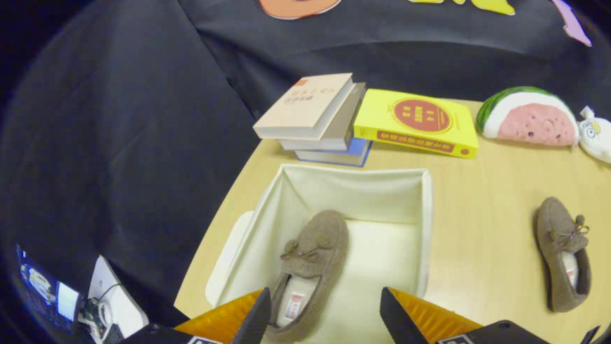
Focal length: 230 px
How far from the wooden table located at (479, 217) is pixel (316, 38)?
75.3 cm
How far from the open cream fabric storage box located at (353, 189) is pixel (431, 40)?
63.4 cm
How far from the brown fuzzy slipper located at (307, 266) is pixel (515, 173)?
46.0 cm
